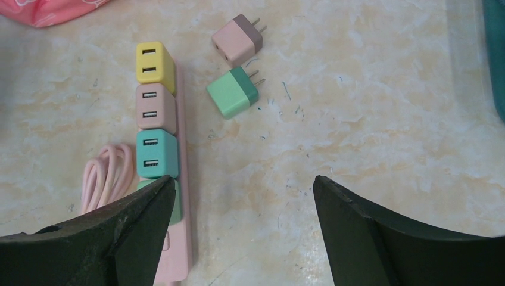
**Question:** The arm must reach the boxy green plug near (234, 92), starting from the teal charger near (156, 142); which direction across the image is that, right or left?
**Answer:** right

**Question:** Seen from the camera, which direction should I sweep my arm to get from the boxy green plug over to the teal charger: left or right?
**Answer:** left

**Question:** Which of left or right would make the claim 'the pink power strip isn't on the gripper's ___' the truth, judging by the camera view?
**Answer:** right

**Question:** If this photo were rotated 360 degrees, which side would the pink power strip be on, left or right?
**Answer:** left

